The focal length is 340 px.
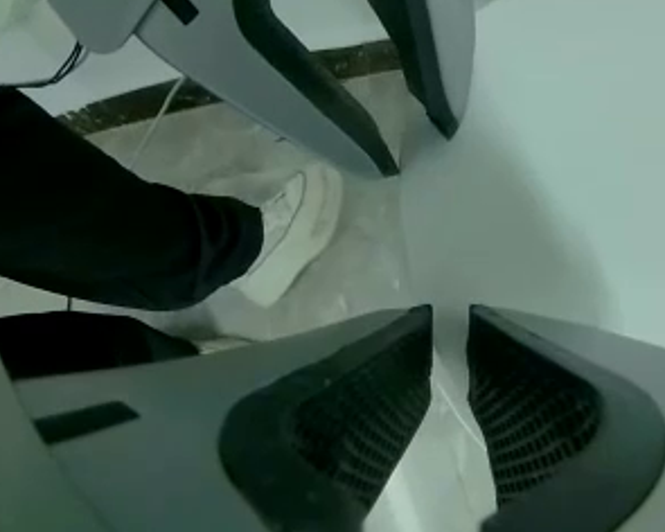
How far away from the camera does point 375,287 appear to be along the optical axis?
551 millimetres

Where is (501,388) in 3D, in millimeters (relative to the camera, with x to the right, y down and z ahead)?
(46, 39, 95)

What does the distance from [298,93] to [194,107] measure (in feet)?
2.343

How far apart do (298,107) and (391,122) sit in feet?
1.845

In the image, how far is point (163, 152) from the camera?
2.259 ft

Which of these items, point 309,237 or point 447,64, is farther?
point 309,237

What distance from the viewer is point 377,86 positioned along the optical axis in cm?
62.6

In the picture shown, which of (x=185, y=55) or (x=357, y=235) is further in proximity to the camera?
(x=357, y=235)

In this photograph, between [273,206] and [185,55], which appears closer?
[185,55]

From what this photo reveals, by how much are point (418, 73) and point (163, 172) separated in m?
0.695

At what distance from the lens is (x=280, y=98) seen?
0.096 metres

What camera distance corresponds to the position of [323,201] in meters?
0.586

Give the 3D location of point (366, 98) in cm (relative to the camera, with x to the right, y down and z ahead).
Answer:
(5.3, -32.7, 62.5)

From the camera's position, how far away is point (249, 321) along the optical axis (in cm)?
61.3

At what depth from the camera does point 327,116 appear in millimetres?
102

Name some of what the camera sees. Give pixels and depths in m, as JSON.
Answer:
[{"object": "white shoe", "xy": [285, 226], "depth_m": 0.586}]

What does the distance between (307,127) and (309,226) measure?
478mm

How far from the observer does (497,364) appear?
9.7 centimetres
